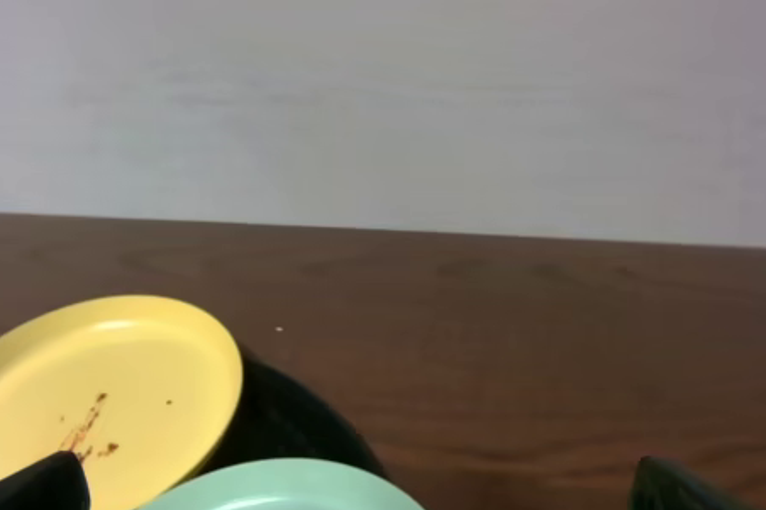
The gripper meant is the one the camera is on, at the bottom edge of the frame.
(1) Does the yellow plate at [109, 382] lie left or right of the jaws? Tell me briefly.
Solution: Easy: left.
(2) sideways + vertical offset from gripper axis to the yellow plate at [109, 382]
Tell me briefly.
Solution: Move the gripper 164 millimetres left and 130 millimetres down.
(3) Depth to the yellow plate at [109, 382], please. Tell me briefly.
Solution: Somewhere near 367 millimetres.
